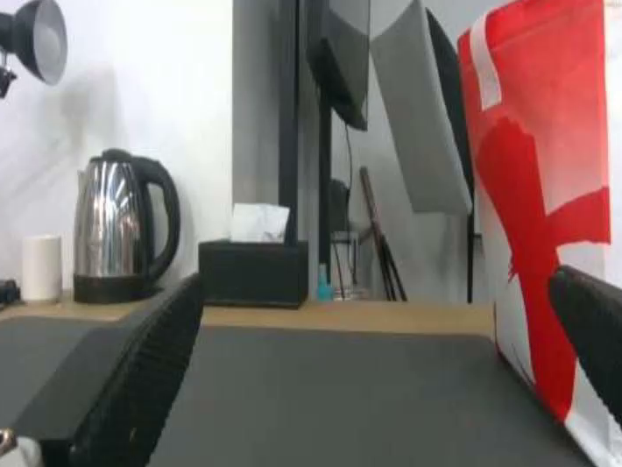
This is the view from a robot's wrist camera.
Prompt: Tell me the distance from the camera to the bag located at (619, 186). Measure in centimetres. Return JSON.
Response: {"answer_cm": 27.4}

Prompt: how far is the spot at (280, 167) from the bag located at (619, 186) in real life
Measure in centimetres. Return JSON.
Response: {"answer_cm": 84.5}

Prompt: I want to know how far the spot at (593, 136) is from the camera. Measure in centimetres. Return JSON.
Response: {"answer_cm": 28.5}

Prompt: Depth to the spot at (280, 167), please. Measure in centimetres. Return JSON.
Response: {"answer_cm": 106.6}

